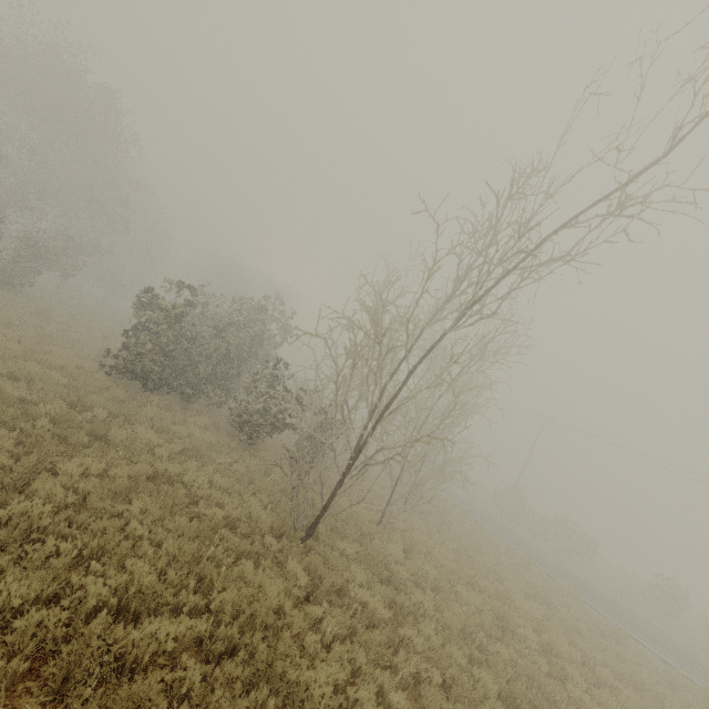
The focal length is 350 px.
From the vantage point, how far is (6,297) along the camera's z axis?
1919 cm

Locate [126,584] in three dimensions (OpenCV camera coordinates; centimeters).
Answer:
(-323, 326, 503)

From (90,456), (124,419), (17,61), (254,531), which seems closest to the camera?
(90,456)

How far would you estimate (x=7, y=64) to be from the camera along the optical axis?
22812 mm

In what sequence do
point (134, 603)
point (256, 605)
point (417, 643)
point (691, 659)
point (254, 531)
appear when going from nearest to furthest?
point (134, 603) < point (256, 605) < point (417, 643) < point (254, 531) < point (691, 659)

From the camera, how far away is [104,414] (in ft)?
32.8

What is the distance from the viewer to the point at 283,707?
435cm

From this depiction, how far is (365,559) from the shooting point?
993cm

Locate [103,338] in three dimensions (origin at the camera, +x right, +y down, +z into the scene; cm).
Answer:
(-1536, -98, 2170)

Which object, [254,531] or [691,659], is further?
[691,659]

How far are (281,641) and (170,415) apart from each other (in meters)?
10.1

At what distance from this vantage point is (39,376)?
399 inches

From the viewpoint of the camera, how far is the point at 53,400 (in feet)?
30.3

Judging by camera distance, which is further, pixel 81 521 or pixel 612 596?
pixel 612 596

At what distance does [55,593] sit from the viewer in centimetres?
467

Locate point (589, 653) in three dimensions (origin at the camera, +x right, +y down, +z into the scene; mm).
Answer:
(7440, 9435, 11203)

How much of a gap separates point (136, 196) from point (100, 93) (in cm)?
1876

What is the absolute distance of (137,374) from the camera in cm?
1412

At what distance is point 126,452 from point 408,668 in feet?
25.1

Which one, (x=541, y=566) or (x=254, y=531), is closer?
(x=254, y=531)
